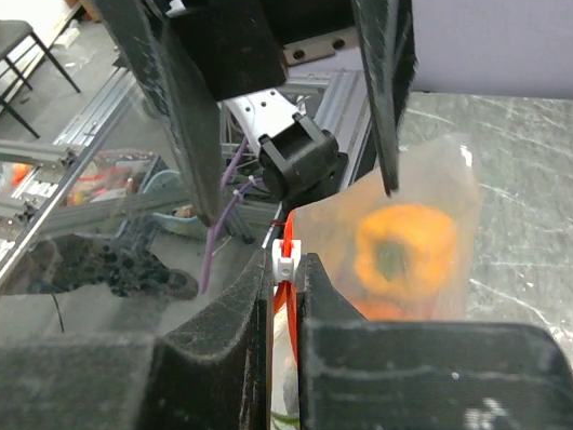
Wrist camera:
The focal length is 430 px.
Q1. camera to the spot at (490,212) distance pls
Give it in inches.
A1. Roughly 20.7 inches from the viewpoint.

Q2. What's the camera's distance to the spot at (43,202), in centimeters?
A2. 73.7 centimeters.

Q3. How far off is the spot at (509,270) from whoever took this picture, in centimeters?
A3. Roughly 47.8 centimeters from the viewpoint.

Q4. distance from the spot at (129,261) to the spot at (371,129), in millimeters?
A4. Around 410 millimeters, point to point.

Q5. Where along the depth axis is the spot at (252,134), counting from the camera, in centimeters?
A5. 46.9 centimeters.

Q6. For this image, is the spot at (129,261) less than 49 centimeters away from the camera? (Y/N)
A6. N

